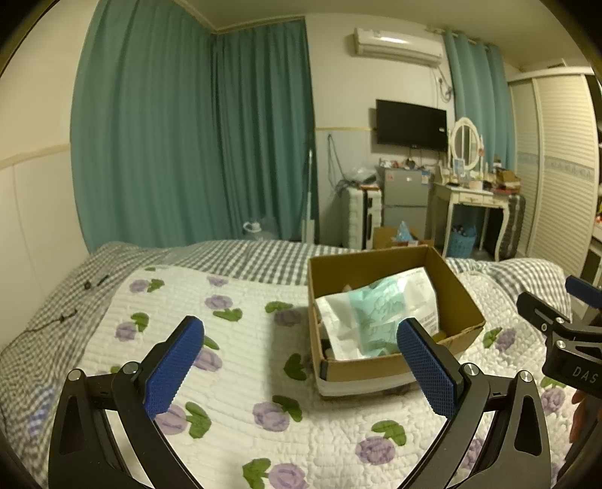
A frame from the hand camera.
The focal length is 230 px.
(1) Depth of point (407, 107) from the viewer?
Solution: Roughly 1618 mm.
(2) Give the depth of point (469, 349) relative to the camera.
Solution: Roughly 284 mm.
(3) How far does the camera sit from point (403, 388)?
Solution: Roughly 260 mm.
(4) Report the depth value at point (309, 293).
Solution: Roughly 298 mm.
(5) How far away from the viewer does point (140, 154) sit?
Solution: Roughly 986 mm.
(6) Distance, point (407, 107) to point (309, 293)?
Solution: Roughly 2132 mm.
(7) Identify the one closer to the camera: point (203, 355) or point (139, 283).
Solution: Point (203, 355).
